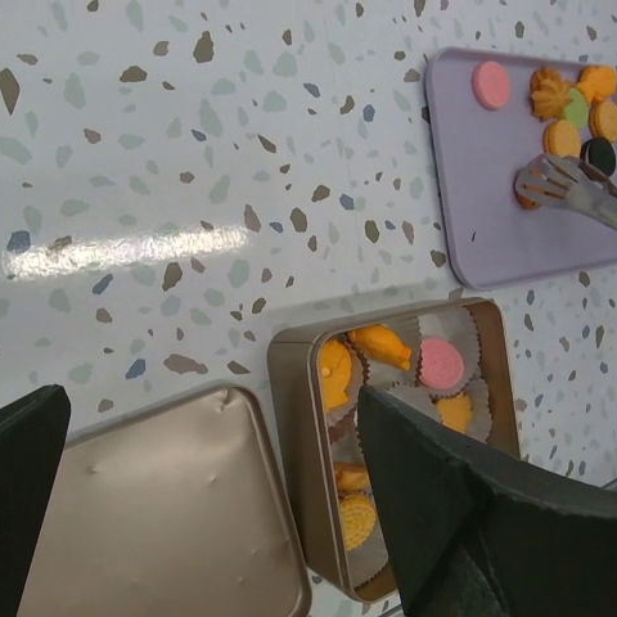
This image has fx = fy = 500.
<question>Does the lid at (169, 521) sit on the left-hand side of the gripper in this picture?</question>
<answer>Yes.</answer>
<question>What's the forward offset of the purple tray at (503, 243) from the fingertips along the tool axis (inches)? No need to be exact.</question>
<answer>11 inches from the fingertips.</answer>
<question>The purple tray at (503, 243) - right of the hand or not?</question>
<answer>Yes.</answer>
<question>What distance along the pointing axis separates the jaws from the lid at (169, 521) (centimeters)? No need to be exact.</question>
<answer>Close to 4 centimeters.</answer>
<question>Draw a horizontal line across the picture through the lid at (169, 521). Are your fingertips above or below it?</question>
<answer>The fingertips appear above the lid at (169, 521) in the picture.</answer>
